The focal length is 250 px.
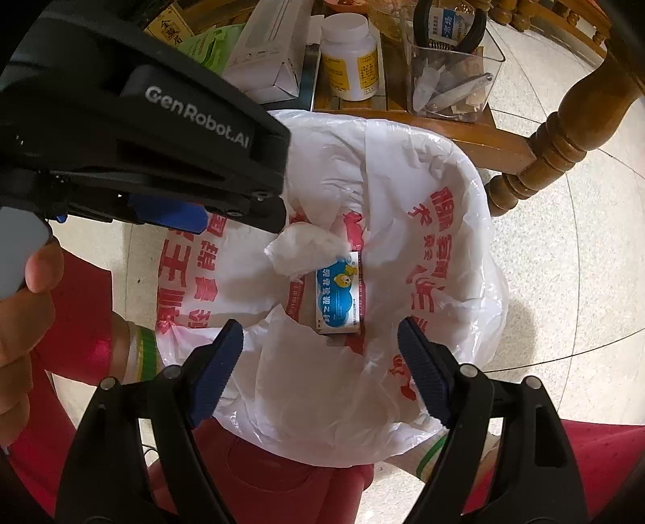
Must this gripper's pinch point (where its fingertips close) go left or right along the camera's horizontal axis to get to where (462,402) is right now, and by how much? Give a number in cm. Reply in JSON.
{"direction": "right", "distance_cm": 4.2}

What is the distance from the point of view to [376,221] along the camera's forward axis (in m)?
0.288

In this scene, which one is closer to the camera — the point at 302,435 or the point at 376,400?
the point at 302,435

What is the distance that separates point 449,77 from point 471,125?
0.204ft

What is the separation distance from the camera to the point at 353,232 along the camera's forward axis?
35.0 cm

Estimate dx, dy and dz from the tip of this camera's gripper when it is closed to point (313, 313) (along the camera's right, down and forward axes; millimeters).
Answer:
(-15, 41, 220)

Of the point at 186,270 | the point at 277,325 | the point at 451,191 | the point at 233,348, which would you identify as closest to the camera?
the point at 233,348

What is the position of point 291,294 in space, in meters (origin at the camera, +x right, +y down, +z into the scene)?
(-0.042, 0.048, 0.334)

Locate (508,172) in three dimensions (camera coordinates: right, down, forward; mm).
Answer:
(216, -101, 216)

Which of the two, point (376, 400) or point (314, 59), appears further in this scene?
point (314, 59)

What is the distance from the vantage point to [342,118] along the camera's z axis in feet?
0.508

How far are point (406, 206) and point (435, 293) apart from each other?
3.49 inches

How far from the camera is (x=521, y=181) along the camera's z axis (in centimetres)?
21.2

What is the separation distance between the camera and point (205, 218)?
148 millimetres

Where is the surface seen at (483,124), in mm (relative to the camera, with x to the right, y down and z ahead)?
(162, -136, 184)

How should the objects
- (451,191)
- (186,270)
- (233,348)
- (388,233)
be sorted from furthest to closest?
(388,233), (186,270), (451,191), (233,348)

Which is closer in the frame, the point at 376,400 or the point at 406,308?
the point at 376,400

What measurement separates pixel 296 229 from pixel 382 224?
115mm

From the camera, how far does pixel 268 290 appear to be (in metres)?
0.297

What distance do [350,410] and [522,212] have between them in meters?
0.415

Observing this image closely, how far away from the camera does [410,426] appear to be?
0.129 m

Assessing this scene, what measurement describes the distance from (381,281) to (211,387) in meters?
0.267

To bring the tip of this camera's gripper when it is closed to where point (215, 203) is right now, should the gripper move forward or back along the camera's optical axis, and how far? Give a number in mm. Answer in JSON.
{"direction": "back", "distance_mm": 52}

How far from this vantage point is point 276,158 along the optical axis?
60 millimetres

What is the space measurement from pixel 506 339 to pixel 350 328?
266 mm

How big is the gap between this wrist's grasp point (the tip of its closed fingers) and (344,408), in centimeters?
8.5

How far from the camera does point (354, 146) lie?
0.169 meters
